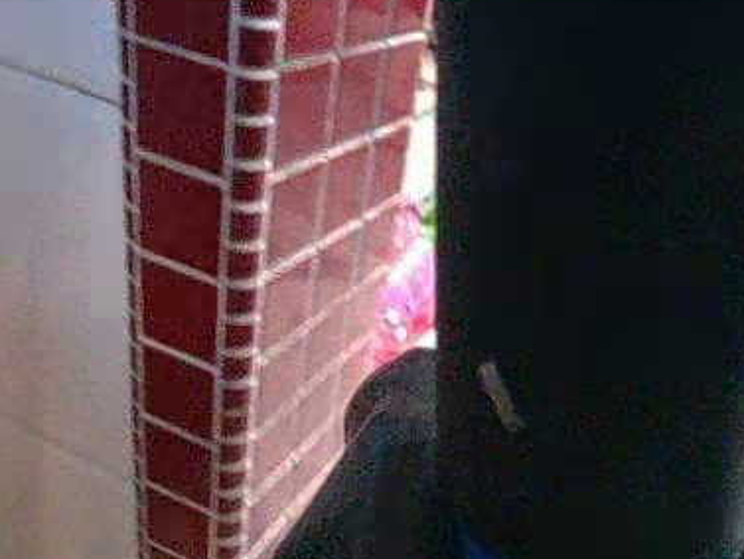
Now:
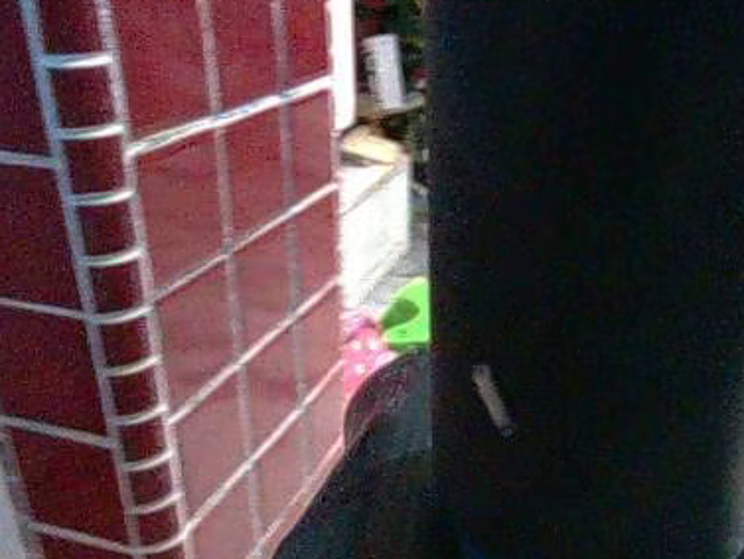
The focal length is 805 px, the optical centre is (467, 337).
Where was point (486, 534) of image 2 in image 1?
on the gripper
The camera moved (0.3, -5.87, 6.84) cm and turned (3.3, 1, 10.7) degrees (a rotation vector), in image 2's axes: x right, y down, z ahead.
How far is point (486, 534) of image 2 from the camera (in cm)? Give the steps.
In image 1: it moves with the camera, so can't triangulate
Depth: about 5.8 cm
